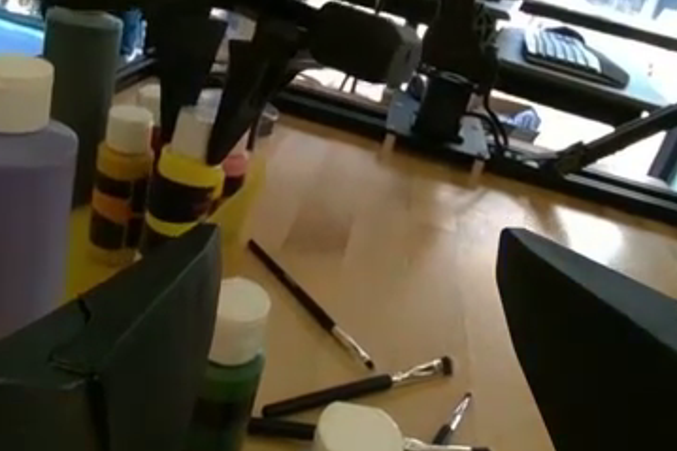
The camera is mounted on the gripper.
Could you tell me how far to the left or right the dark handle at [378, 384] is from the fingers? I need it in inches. 1.3 in right or so.
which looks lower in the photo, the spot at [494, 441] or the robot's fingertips In the photo, the spot at [494, 441] appears lower than the robot's fingertips.
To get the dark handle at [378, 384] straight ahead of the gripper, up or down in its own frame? Move the gripper down.
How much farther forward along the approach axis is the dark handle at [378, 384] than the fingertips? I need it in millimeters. It's 181 mm.
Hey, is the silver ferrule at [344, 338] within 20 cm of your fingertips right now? No.
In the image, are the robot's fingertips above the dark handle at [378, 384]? Yes.
